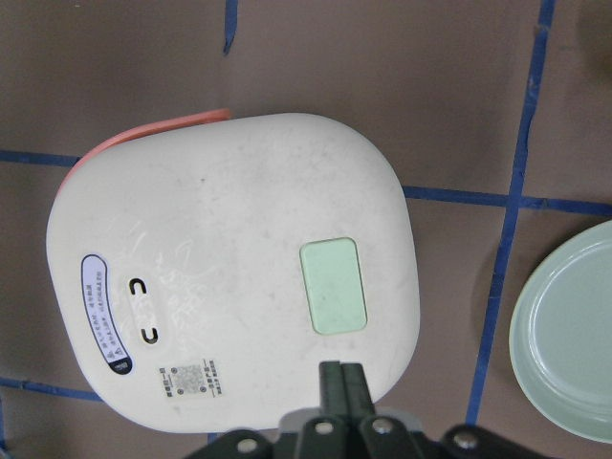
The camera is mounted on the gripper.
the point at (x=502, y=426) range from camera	40.7 cm
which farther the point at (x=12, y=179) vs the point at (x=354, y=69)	the point at (x=12, y=179)
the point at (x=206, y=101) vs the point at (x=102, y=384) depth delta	14.9 cm
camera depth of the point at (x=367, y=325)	20.4 cm
